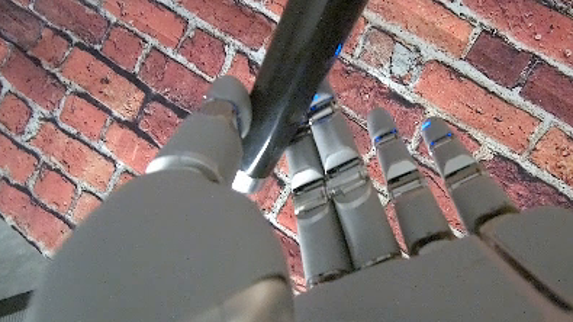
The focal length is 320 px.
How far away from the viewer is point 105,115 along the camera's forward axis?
64.5cm

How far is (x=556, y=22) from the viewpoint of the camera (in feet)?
1.44

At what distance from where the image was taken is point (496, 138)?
0.45m

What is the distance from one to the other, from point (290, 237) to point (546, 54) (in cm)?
46.8

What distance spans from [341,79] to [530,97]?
0.29 meters

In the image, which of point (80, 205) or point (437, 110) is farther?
point (80, 205)

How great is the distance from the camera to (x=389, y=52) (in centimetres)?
50.0

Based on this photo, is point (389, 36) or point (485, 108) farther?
point (389, 36)

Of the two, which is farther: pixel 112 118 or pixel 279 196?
pixel 112 118

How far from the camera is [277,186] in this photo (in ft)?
1.74

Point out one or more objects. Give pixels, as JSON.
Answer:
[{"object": "handle", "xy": [311, 31]}]

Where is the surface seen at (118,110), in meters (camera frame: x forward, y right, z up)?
(0.637, -0.294, 0.080)

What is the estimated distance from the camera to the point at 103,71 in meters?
0.66

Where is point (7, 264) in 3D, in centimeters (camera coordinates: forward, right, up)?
(142.2, -107.2, -38.1)

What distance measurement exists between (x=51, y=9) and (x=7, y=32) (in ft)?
0.33

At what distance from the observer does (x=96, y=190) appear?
0.64 meters

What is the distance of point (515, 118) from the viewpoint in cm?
44.8

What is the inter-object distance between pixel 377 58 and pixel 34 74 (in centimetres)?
64.8
